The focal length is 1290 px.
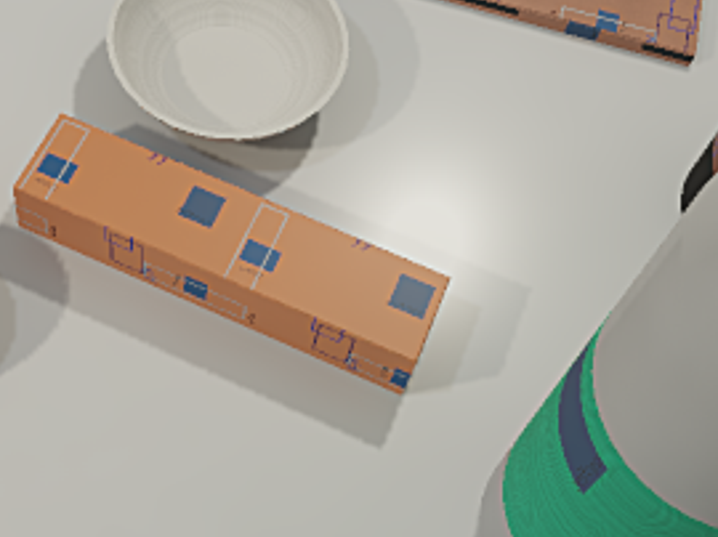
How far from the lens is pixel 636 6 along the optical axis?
687 mm

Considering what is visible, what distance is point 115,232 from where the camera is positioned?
55.0 cm

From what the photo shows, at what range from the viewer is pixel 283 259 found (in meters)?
0.555

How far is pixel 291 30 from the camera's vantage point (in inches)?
25.35

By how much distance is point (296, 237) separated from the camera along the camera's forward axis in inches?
22.10

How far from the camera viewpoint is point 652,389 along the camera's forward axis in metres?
0.377

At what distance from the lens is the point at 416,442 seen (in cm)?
56.7
